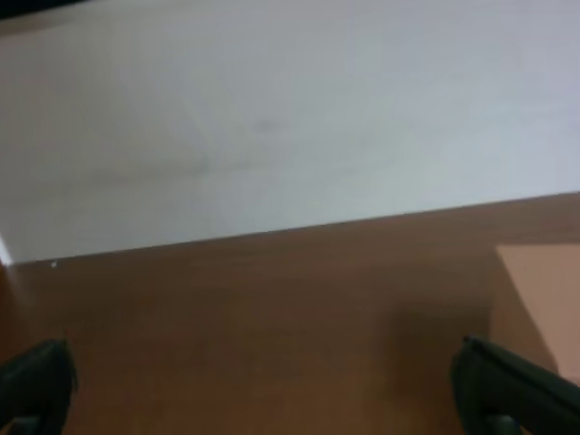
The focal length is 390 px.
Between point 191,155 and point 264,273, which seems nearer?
point 264,273

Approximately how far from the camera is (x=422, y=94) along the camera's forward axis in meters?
0.566

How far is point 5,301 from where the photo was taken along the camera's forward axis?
556 mm

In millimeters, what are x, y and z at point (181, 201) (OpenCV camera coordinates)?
(-176, -26, 630)

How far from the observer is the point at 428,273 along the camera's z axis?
472 millimetres

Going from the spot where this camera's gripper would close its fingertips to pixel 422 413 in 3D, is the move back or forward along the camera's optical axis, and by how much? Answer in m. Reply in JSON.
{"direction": "forward", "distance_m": 0.204}

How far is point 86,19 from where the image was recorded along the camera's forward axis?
1.731 feet

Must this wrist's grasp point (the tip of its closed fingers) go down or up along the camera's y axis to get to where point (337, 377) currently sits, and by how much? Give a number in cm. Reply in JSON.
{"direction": "down", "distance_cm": 10.6}

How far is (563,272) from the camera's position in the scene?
10.66 inches

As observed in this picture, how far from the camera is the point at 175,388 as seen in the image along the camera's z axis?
35.5 cm

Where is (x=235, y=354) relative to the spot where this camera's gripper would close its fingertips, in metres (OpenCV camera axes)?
(-0.049, 0.102, 0.291)

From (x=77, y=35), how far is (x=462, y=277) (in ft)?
1.959

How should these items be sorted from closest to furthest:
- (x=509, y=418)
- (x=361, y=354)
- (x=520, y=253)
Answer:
1. (x=509, y=418)
2. (x=520, y=253)
3. (x=361, y=354)

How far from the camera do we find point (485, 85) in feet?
1.837

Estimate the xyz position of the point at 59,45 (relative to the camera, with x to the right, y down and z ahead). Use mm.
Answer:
(-329, -246, 540)

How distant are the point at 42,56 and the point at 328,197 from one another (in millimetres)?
470

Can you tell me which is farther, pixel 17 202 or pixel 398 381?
pixel 17 202

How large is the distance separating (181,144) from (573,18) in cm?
55.9

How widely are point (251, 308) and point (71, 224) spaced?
39.0 cm

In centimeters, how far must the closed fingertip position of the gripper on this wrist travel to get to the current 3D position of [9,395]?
5.3

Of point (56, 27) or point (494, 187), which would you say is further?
point (494, 187)

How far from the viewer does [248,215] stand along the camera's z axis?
0.639 metres

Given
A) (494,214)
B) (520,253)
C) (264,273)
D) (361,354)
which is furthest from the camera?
(494,214)

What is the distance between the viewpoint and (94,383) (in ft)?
1.225

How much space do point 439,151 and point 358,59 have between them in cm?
18.3

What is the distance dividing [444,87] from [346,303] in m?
0.340

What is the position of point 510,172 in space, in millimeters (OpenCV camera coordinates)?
(333, -69, 609)
